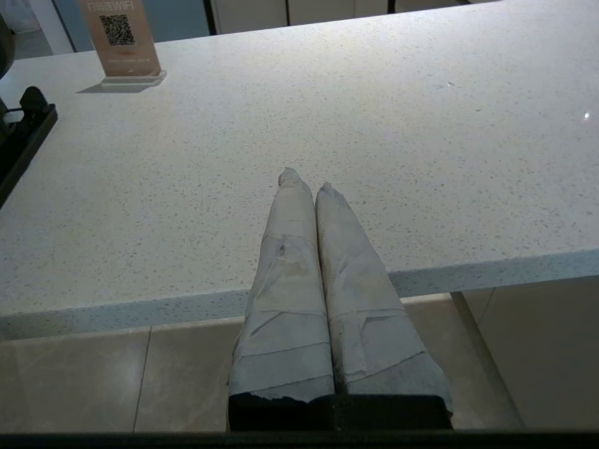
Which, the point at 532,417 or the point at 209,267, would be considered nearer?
the point at 209,267

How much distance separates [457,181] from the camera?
1.313 feet

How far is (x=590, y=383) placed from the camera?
28.38 inches

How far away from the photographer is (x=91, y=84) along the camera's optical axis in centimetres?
62.7

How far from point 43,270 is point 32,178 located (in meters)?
0.162

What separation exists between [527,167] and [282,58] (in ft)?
1.313

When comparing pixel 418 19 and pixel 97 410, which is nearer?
pixel 418 19

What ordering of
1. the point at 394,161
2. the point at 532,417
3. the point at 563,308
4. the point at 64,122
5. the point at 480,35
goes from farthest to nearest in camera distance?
the point at 532,417, the point at 563,308, the point at 480,35, the point at 64,122, the point at 394,161

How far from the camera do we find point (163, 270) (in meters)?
0.339

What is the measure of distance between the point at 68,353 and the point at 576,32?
1512mm

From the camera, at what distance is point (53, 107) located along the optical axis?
0.541 metres

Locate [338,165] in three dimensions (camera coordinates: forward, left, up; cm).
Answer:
(42.9, -4.1, 6.2)

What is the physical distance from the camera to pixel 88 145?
496mm

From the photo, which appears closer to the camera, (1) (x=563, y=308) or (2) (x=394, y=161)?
(2) (x=394, y=161)

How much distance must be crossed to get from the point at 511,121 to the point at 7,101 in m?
0.720

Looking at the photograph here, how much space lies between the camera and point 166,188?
42.1 centimetres

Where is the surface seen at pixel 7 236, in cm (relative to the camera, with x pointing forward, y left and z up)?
(38.4, 29.2, -1.2)

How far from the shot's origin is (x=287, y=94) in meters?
0.553

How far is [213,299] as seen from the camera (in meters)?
0.323

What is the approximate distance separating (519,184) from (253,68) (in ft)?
1.370

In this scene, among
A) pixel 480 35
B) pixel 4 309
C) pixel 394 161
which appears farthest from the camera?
pixel 480 35

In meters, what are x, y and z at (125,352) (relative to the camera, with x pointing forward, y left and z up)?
(1.260, 0.558, -0.413)

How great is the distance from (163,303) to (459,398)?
3.369 ft
